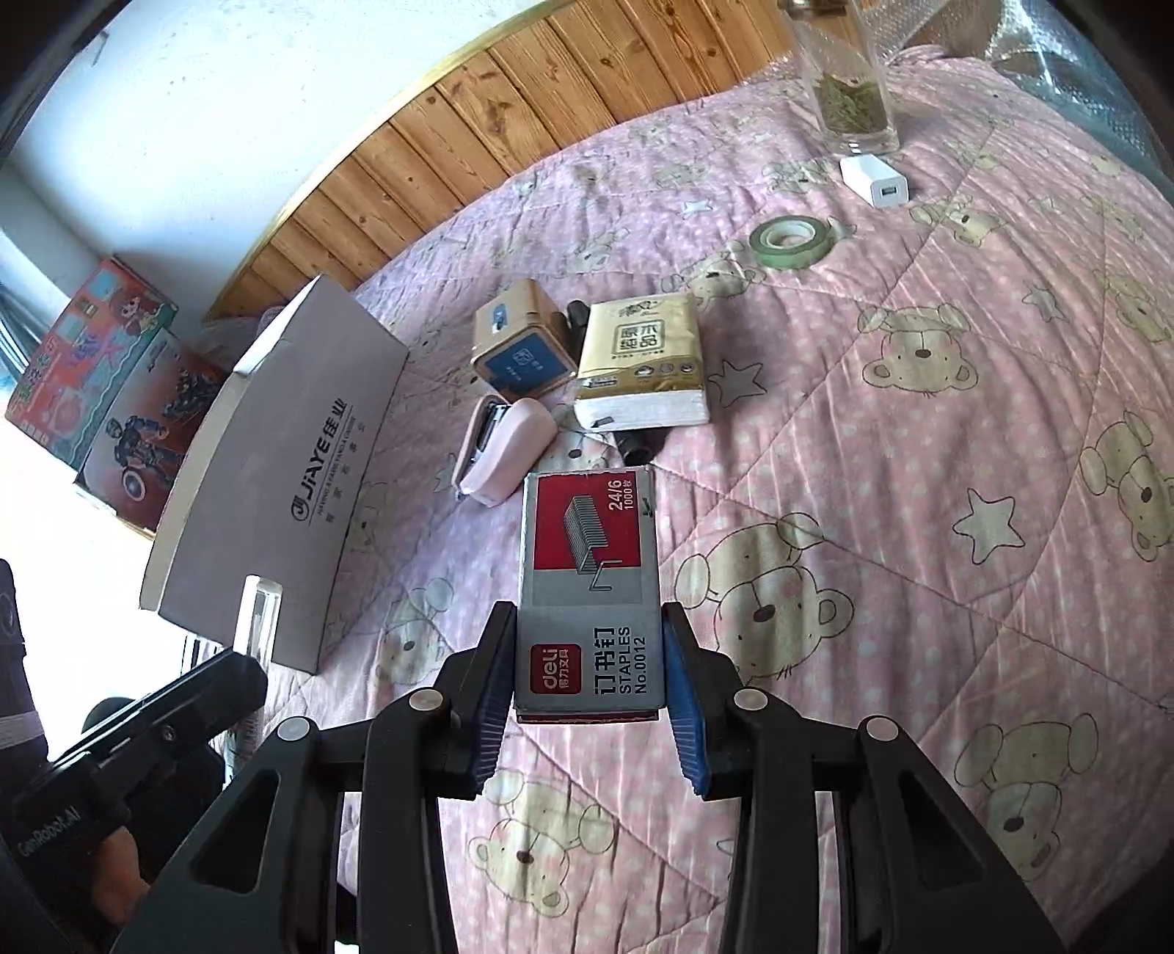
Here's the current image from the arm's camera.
- Is the width of the staple box above 0.062 m?
- No
- What's the depth to the staple box? Measure in m.
- 0.117 m
